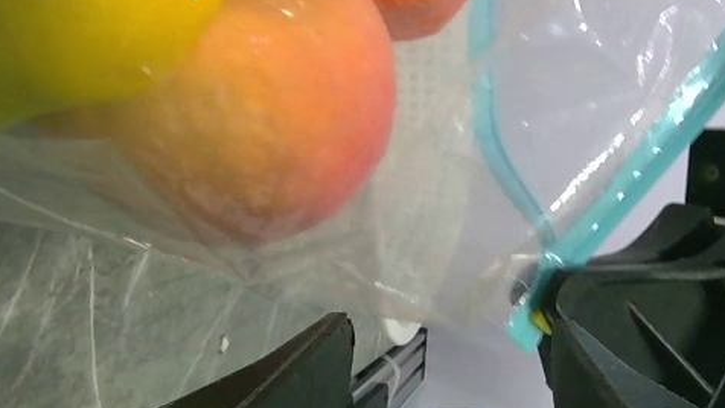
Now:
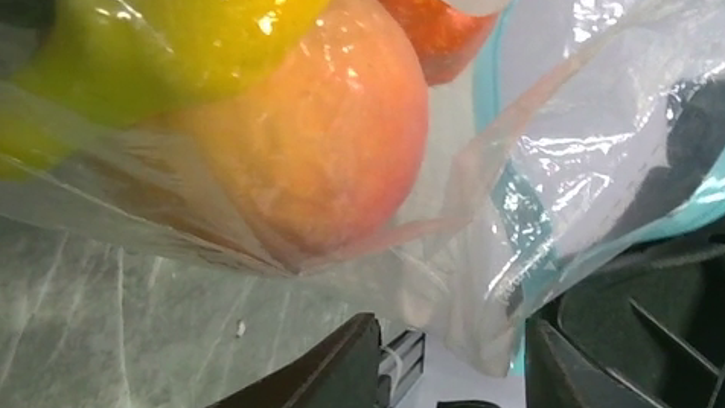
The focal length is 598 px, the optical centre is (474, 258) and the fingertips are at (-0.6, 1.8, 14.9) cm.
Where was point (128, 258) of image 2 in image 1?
[100, 278]
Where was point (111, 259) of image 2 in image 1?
[82, 281]
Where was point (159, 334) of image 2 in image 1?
[134, 353]
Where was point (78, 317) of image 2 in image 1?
[46, 340]
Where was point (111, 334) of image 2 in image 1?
[83, 355]
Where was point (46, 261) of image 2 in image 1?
[10, 286]
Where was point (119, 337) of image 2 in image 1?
[91, 358]
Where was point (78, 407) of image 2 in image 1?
out of view
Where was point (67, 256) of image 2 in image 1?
[33, 280]
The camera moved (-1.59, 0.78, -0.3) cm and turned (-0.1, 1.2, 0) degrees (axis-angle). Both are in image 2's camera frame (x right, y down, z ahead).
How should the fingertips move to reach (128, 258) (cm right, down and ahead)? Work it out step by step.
In image 1: (100, 278)
Lens distortion: small
Without the rotation = (100, 278) rotated by (0.1, -1.2, 0) degrees = (82, 277)
Shift in x = 82 - 128 = -46 px
Pixels from centre = 82 - 474 = -392 px
Depth = (focal length * move right - pixels from centre * move ahead) / shift = (598 * (-1.59) - (-392) * (-0.3)) / (-46) = (-950.82 - 117.6) / (-46) = -1068.42 / (-46) = 23.2 cm
Right of the camera = (x - centre x) * depth / focal length = (128 - 474) * 23.2 / 598 = -13.4 cm
Down from the camera = (y - centre y) * depth / focal length = (258 - 258) * 23.2 / 598 = 0.0 cm
From the fingertips = (right, down, depth) - fingertips = (-13.4, 0.0, 23.2) - (-0.6, 1.8, 14.9) = (-12.8, -1.8, 8.3) cm
Would the fingertips close on that exact spot? no
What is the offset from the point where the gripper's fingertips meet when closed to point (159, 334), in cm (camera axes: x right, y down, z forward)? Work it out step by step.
In image 1: (134, 353)
Lens distortion: small
Without the rotation = (134, 353) rotated by (0.1, -1.2, 0) degrees = (117, 353)
Shift in x = 117 - 159 = -42 px
Pixels from centre = 117 - 474 = -357 px
Depth = (focal length * move right - pixels from centre * move ahead) / shift = (598 * (-1.59) - (-357) * (-0.3)) / (-42) = (-950.82 - 107.1) / (-42) = -1057.92 / (-42) = 25.2 cm
Right of the camera = (x - centre x) * depth / focal length = (159 - 474) * 25.2 / 598 = -13.3 cm
Down from the camera = (y - centre y) * depth / focal length = (334 - 258) * 25.2 / 598 = 3.2 cm
From the fingertips = (right, down, depth) - fingertips = (-13.3, 3.2, 25.2) - (-0.6, 1.8, 14.9) = (-12.7, 1.4, 10.3) cm
Would the fingertips close on that exact spot? no
